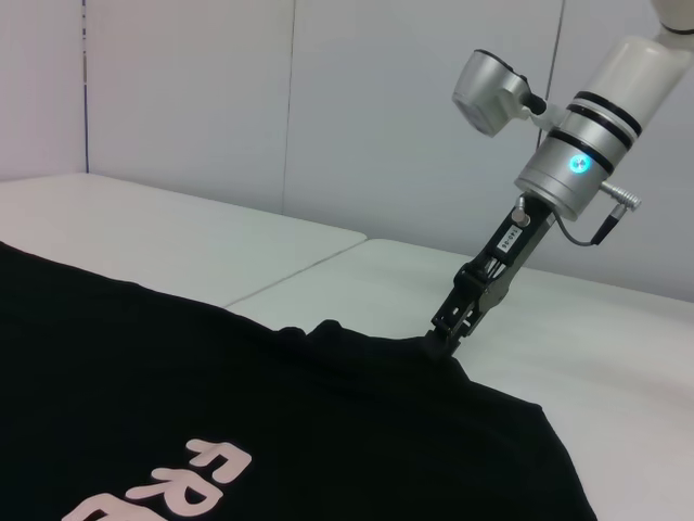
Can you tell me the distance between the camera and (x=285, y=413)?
455 millimetres

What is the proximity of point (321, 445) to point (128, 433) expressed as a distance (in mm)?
121

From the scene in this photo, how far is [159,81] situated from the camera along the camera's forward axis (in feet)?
3.394

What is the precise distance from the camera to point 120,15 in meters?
1.030

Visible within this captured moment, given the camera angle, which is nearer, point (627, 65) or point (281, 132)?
point (627, 65)

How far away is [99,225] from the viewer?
0.850 m

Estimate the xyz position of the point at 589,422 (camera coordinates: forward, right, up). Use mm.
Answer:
(493, 185, -117)

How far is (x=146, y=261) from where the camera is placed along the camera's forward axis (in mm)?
742

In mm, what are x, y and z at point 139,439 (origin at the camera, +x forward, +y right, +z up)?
(413, -124, -109)

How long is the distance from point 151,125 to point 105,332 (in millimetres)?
592

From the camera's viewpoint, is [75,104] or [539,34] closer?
[539,34]

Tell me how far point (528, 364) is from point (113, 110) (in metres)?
0.801

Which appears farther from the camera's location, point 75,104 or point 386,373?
point 75,104

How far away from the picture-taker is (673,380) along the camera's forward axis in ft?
1.889

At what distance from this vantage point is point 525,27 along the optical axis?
32.44 inches

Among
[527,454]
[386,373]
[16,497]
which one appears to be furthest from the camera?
[386,373]

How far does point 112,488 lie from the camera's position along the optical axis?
366mm

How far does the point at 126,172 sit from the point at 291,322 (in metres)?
0.606

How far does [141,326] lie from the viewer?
0.564 m

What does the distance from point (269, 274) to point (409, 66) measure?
1.166 ft

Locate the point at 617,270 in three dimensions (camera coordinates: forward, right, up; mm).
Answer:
(848, 354, -8)

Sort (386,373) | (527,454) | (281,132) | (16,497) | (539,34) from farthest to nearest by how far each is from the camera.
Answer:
(281,132) > (539,34) > (386,373) > (527,454) > (16,497)

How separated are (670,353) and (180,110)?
0.762 meters
